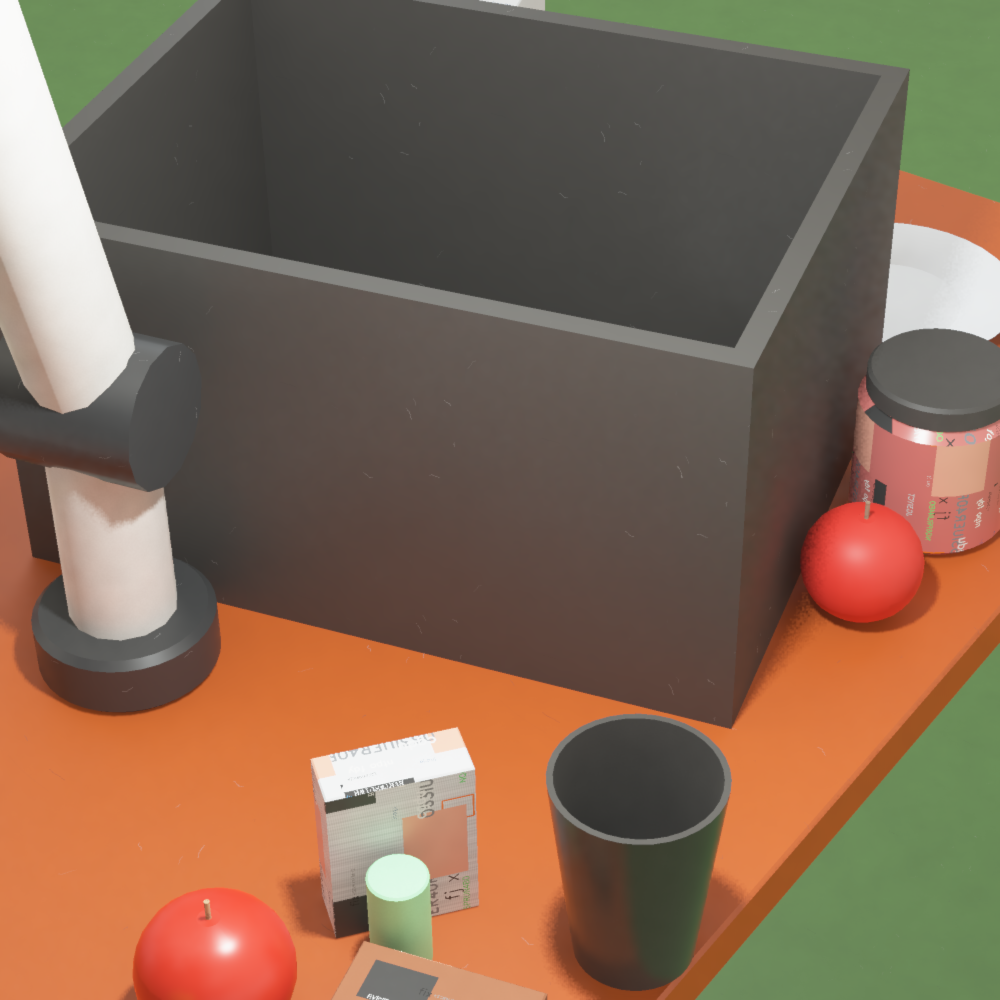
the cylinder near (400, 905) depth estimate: 104.6 cm
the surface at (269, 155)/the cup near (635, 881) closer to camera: The cup near (635, 881)
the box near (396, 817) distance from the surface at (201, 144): 48.7 cm
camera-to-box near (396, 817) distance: 106.0 cm
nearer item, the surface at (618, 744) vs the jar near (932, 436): The surface at (618, 744)
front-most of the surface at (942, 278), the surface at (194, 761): The surface at (194, 761)
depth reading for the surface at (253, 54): 142.0 cm
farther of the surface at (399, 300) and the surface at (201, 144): The surface at (201, 144)
